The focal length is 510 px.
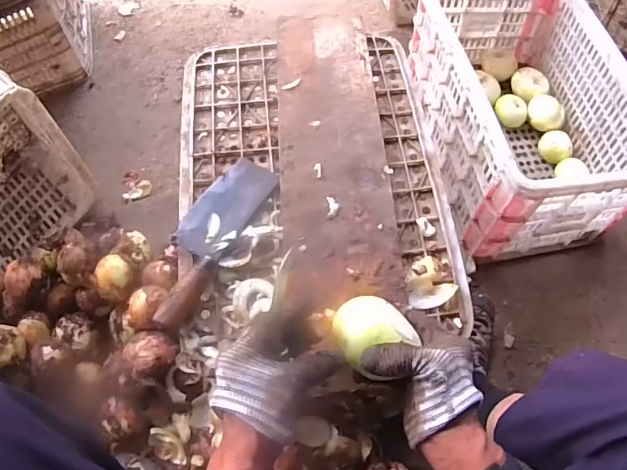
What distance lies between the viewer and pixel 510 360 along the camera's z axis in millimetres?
839

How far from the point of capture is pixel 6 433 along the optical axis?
1.119ft

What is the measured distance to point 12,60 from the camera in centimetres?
96.6

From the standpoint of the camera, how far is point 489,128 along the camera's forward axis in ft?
2.346

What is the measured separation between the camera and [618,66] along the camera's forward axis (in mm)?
782

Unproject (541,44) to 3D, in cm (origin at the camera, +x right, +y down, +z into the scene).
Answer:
(53.7, -43.9, 103.2)

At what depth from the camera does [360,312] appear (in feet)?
1.424

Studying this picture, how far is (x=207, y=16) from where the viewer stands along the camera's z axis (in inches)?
46.78

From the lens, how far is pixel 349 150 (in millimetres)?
647

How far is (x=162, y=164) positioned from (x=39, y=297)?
1.262 feet

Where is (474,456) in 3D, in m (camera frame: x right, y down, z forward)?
(0.133, 0.181, 0.372)

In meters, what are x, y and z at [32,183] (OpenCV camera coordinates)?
(-0.603, -0.108, 0.960)

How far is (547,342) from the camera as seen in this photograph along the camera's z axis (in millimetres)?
841

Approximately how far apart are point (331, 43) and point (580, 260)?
62.6 centimetres

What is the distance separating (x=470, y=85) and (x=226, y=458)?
646mm
